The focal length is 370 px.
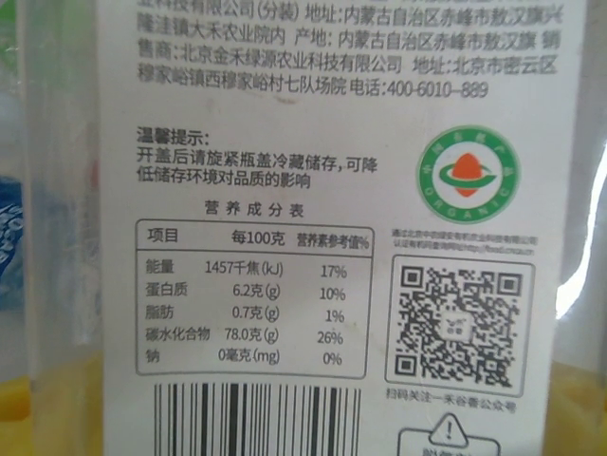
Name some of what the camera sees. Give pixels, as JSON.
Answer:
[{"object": "white printed label", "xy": [332, 190]}]

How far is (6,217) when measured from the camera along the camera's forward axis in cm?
18.7

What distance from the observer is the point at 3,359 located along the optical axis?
18.4 cm

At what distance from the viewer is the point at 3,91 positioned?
225mm

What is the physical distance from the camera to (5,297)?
0.182 metres

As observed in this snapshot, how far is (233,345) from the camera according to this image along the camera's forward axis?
40mm
